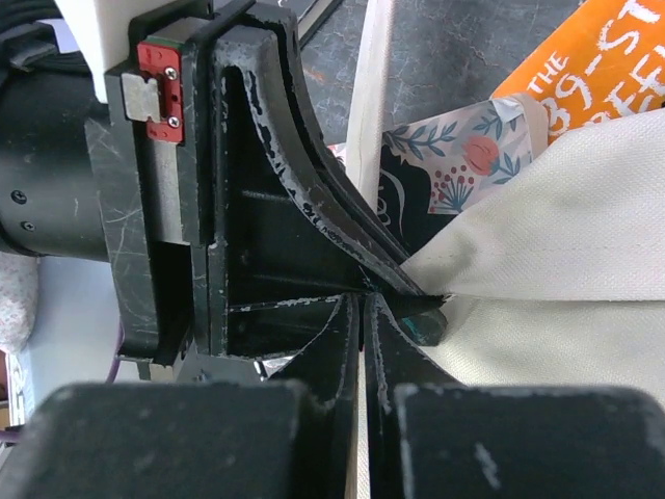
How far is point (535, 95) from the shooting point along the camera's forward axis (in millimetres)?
188

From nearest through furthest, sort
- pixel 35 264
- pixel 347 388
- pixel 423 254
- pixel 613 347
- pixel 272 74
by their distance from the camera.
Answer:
pixel 347 388 < pixel 272 74 < pixel 613 347 < pixel 423 254 < pixel 35 264

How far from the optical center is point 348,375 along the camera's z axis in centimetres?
8.1

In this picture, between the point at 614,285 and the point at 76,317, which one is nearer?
the point at 614,285

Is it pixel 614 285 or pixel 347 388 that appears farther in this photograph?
pixel 614 285

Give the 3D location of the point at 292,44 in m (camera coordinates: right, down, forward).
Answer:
(-0.011, -0.058, 0.129)

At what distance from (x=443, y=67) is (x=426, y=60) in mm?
13

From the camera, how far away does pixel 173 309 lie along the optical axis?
135 mm

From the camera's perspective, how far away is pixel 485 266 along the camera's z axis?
143mm

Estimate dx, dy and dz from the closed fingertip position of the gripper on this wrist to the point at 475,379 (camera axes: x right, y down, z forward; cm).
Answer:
(4.2, 3.0, 1.1)

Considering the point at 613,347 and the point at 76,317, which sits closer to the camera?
the point at 613,347

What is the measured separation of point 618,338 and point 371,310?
7.5 centimetres

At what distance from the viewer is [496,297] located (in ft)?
0.467

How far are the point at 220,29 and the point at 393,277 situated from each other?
8.7cm

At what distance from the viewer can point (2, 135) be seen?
11.8 centimetres

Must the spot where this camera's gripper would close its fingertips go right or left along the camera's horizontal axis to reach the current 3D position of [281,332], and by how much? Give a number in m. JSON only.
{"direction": "left", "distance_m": 0.028}

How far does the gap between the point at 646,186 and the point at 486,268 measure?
0.050 metres

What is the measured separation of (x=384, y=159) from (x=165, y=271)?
0.447ft

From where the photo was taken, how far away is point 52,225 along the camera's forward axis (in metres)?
0.124

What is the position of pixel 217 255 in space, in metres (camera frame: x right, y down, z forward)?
(-0.031, 0.002, 0.125)

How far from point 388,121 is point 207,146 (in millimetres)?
189

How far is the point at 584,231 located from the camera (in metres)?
0.127

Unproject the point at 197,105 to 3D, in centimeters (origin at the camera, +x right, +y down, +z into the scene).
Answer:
(-2.8, -3.0, 9.6)

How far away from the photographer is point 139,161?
102mm

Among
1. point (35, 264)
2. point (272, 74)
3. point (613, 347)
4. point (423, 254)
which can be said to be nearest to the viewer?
point (272, 74)

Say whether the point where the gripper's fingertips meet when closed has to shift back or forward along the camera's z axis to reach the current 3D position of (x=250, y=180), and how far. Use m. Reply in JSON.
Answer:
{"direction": "back", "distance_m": 0.026}

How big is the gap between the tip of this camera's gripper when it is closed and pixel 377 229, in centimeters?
2.6
